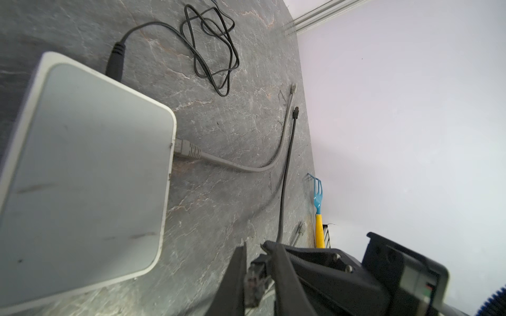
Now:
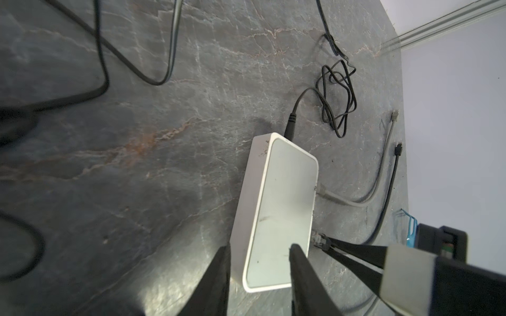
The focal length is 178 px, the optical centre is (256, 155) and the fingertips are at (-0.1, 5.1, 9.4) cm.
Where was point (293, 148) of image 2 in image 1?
[111, 86]
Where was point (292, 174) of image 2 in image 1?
[112, 122]
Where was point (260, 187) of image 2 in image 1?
[18, 137]
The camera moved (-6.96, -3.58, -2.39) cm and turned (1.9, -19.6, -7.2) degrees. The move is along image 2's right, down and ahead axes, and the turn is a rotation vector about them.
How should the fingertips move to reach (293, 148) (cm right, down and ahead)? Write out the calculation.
Match in image 1: (111, 86)
Lens distortion: small
Corrected for the turn = (111, 86) rotated by (-1.9, 19.6, 7.2) degrees = (201, 93)
Disparity in x = 201 - 293 = -92 px
Pixels from centre = 201 - 256 = -55 px
Depth = (focal length · move right - pixels from centre · move ahead) / disparity = (178 · (-6.96) - (-55) · (-2.39)) / (-92) = (-1238.88 - 131.45) / (-92) = -1370.33 / (-92) = 14.9 cm
Right of the camera = (x - centre x) · depth / focal length = (293 - 256) · 14.9 / 178 = 3.1 cm
Down from the camera = (y - centre y) · depth / focal length = (148 - 155) · 14.9 / 178 = -0.6 cm
Offset = (right, down, depth) - fingertips = (3.1, -0.6, 14.9) - (-0.1, 5.1, 9.4) = (3.2, -5.7, 5.5) cm
Is that point where the fingertips would close? no
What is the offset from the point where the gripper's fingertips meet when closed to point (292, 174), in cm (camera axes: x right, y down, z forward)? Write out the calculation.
Match in image 1: (112, 122)
Lens distortion: small
Corrected for the turn = (112, 122) rotated by (-1.9, 19.6, 7.2) degrees = (198, 122)
Disparity in x = 198 - 292 = -94 px
Pixels from centre = 198 - 256 = -58 px
Depth = (focal length · move right - pixels from centre · move ahead) / disparity = (178 · (-6.96) - (-58) · (-2.39)) / (-94) = (-1238.88 - 138.62) / (-94) = -1377.5 / (-94) = 14.7 cm
Right of the camera = (x - centre x) · depth / focal length = (292 - 256) · 14.7 / 178 = 3.0 cm
Down from the camera = (y - centre y) · depth / focal length = (174 - 155) · 14.7 / 178 = 1.6 cm
Offset = (right, down, depth) - fingertips = (3.0, 1.6, 14.7) - (-0.1, 5.1, 9.4) = (3.1, -3.5, 5.3) cm
Is that point where the fingertips would close? no
